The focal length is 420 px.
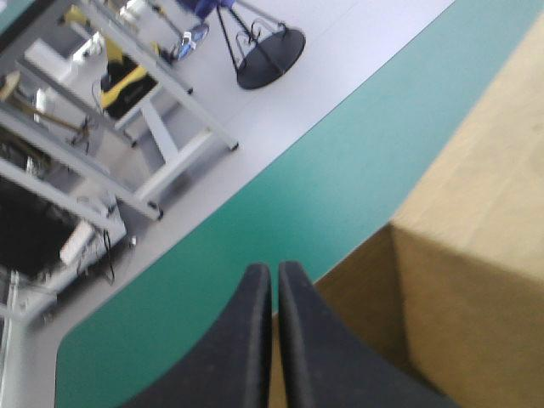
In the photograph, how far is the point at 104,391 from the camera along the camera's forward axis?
524mm

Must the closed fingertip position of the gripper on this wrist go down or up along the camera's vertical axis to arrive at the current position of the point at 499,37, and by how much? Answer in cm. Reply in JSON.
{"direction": "up", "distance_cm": 20.1}

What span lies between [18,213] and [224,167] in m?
1.12

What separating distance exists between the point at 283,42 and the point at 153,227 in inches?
61.58

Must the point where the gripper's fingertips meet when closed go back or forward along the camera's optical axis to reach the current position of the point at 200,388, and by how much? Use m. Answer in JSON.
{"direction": "back", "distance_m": 0.057}

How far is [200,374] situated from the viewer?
6.7 cm

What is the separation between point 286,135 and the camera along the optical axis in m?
2.35

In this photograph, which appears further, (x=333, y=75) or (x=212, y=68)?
(x=212, y=68)

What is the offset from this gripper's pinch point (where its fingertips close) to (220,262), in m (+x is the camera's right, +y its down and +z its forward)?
(-0.064, 0.071, 0.423)

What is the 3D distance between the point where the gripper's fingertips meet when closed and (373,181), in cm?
37.8

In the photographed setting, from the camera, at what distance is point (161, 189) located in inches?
107.83

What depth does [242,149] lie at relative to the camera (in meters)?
2.52

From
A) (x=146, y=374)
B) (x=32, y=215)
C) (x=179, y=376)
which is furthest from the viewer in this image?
(x=32, y=215)

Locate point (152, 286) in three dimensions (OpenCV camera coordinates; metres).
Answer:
(-0.162, 0.144, 0.591)

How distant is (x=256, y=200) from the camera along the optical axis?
1.888ft

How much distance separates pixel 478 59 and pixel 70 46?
590.1 centimetres

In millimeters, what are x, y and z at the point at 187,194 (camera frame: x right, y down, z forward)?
(-494, 68, 2555)

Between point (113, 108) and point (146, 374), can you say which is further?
point (113, 108)

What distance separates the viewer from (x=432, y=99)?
49.4 cm

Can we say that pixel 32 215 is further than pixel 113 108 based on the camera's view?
No

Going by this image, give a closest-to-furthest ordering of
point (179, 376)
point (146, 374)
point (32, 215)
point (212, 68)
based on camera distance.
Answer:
point (179, 376)
point (146, 374)
point (32, 215)
point (212, 68)

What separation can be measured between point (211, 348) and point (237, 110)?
2.81 m

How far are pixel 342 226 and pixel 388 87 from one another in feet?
0.69

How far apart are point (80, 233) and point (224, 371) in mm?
2602

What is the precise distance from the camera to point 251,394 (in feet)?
0.20

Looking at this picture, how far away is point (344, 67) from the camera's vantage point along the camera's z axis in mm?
2417

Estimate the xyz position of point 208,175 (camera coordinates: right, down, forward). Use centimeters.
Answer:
(-36.4, -4.6, 254.5)
